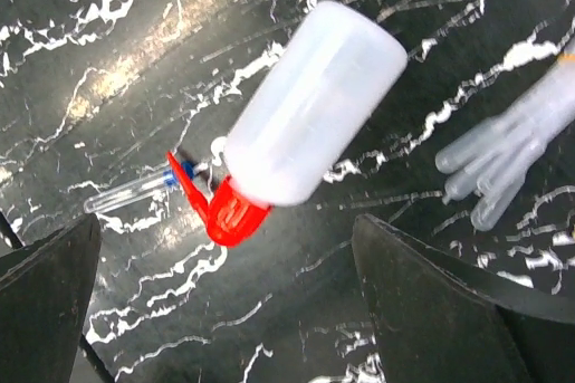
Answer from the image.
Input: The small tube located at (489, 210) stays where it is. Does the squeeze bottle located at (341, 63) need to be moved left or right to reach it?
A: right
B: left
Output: A
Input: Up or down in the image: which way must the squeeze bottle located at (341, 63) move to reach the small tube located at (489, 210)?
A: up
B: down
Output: B
